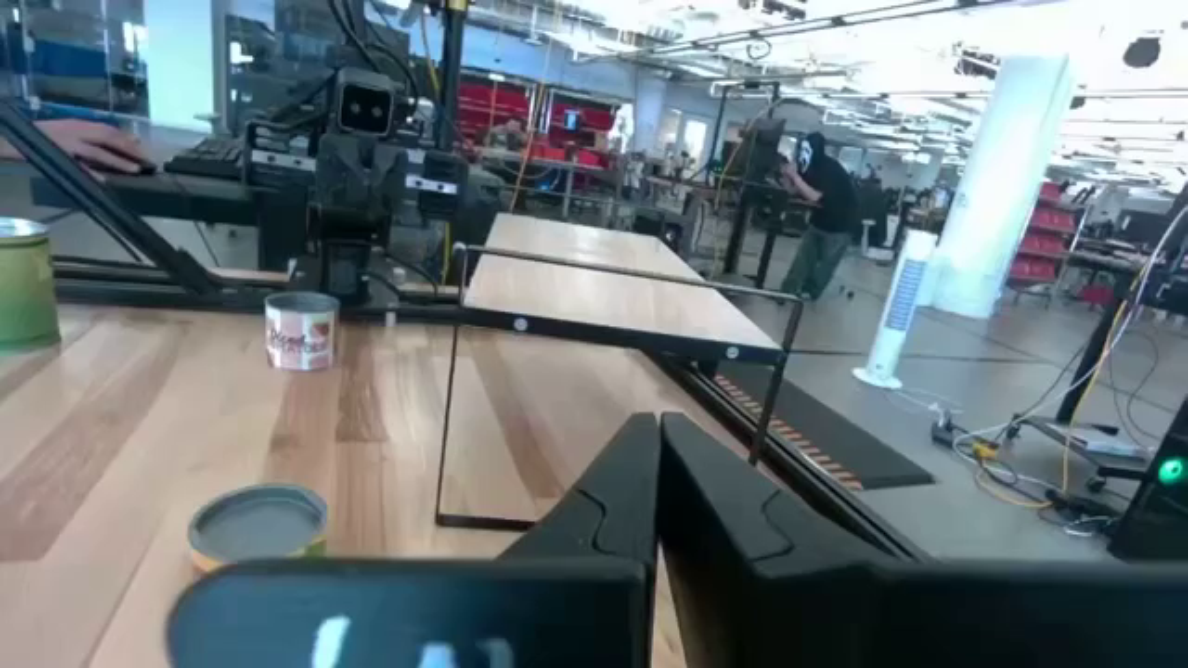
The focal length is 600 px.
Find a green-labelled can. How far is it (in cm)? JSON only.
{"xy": [26, 269], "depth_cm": 48.4}
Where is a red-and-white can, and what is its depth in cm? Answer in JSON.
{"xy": [299, 312], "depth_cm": 54.4}
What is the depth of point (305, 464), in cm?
42.0
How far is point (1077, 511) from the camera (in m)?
2.431
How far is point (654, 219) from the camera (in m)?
4.605
